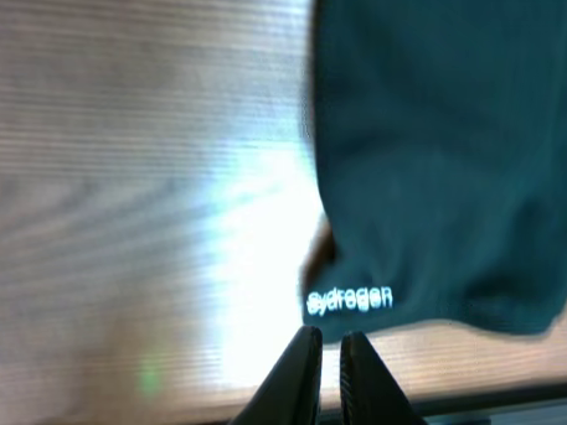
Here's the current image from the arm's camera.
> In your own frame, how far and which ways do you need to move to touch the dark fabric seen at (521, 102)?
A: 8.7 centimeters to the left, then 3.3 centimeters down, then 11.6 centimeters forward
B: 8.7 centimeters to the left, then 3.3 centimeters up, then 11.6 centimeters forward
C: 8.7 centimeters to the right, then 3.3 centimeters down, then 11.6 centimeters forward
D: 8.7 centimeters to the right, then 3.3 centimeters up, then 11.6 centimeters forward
D: 8.7 centimeters to the right, then 3.3 centimeters up, then 11.6 centimeters forward
